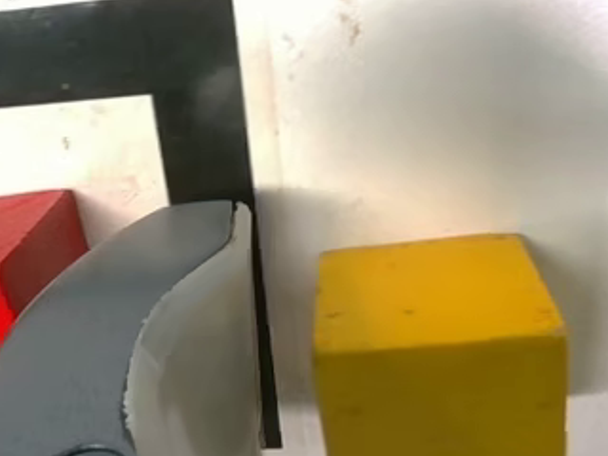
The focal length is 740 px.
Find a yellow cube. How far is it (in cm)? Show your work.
Location: (439, 371)
Endpoints: (314, 373), (567, 373)
Size in the image = 567 - 314 = 253 px
True size ≈ 4.0 cm
Distance = focal length · true size / size in the image = 740 · 4.0 / 253 = 11.7 cm
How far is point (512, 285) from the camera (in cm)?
13.1
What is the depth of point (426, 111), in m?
0.140
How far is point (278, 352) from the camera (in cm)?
16.9
